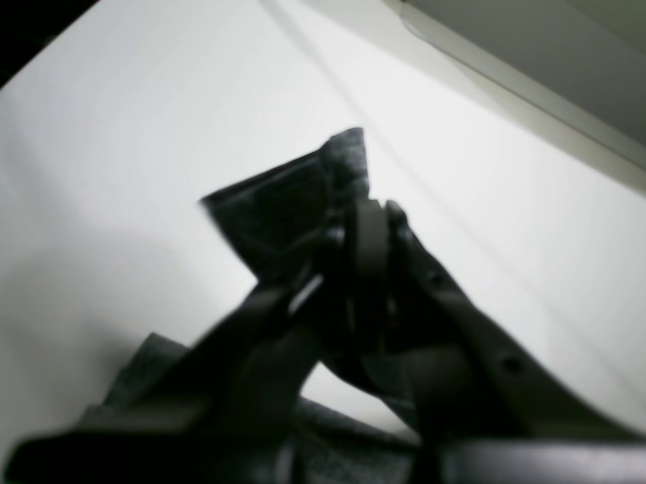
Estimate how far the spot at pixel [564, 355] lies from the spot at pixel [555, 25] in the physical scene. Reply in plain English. About 17.2 inches apart.
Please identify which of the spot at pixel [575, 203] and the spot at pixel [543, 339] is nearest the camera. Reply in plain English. Should be the spot at pixel [543, 339].
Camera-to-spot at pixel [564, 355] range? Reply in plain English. It's roughly 13.4 inches from the lens.
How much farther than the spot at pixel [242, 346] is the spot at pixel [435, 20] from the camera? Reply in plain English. Around 17.8 inches deeper.
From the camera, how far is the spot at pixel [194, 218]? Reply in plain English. 11.4 inches.
